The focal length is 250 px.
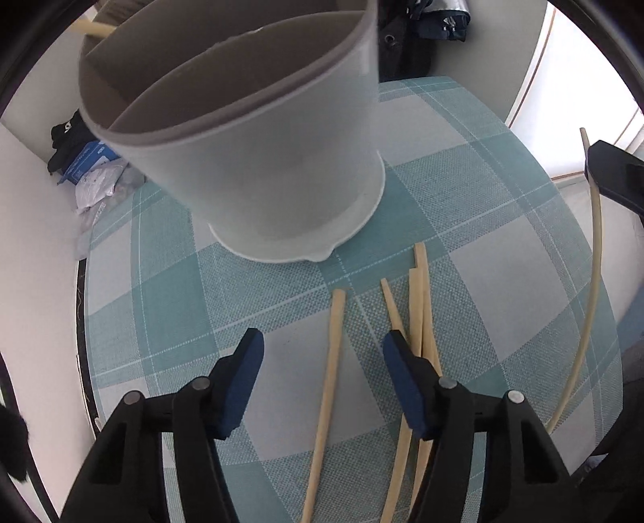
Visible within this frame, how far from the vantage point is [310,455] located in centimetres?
10.6

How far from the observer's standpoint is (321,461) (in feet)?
0.34

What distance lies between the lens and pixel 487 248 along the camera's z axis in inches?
4.98

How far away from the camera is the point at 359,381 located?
0.12 meters

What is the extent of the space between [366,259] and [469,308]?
0.215ft

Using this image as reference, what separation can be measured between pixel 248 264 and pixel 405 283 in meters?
0.09

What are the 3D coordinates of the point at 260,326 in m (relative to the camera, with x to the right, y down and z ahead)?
(-0.034, 0.029, 0.133)

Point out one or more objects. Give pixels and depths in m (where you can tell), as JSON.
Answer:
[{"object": "white holder", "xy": [257, 160]}, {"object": "teal checked tablecloth", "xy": [169, 305], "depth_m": 0.146}, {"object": "blue box", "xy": [88, 166]}]

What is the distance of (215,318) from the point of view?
13.8 cm

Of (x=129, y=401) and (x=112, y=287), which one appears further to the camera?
(x=112, y=287)

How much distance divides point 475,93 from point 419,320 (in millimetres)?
371

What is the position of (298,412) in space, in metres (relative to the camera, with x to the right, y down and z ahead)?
(-0.012, 0.073, 0.115)

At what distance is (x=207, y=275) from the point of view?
0.15m

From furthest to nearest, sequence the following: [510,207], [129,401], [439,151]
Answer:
[439,151], [510,207], [129,401]

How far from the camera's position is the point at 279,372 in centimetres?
12.4

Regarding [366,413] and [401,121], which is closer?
[366,413]

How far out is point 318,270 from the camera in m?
0.14

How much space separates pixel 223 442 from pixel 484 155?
269mm
